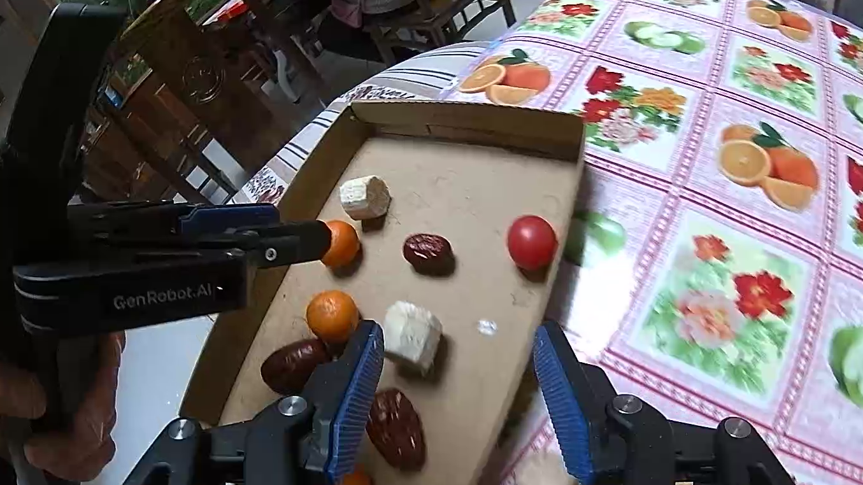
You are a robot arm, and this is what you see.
If the two objects switched spots, which would shift right in the camera's view, the red tomato seen at [532, 243] or the wrinkled red date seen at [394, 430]?

the wrinkled red date

Cropping away the lower part of the picture bit by bit, which of the wrinkled red date or the red tomato seen at [532, 243] is the last to remain?

the red tomato

If someone behind the camera can't find the red tomato seen at [532, 243], should I say check to the left or right of the wrinkled red date?

right

If each object's y is its pixel distance from the top edge of the image, which is farther from zero, the wrinkled red date or the red tomato seen at [532, 243]?

the wrinkled red date

